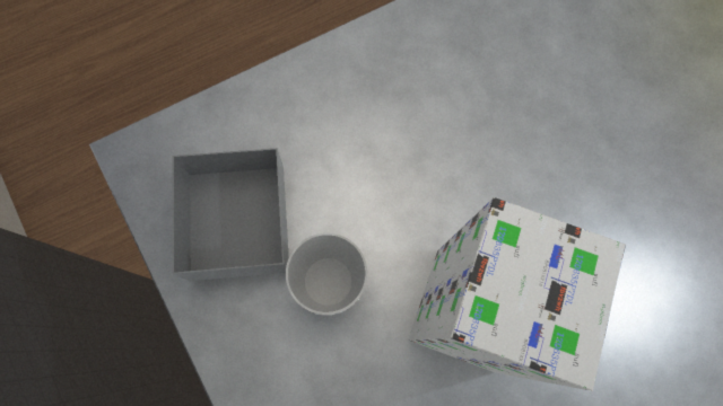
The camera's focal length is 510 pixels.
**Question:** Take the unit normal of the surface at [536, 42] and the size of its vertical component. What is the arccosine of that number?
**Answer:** 0 deg

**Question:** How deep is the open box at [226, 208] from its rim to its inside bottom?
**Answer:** 0.07 m

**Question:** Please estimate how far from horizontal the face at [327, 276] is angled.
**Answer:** 0 deg

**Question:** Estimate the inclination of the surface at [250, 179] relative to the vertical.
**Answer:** 90 deg

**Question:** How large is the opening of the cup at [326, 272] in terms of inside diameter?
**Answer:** 0.08 m

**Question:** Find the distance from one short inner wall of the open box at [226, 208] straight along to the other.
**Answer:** 0.14 m

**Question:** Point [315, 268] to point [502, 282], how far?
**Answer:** 0.29 m

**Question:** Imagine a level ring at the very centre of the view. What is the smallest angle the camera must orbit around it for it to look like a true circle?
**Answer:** 15 deg

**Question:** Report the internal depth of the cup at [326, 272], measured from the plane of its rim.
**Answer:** 0.08 m

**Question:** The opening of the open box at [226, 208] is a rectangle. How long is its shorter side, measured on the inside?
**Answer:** 0.12 m

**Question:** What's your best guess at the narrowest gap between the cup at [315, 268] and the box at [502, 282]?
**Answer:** 0.07 m

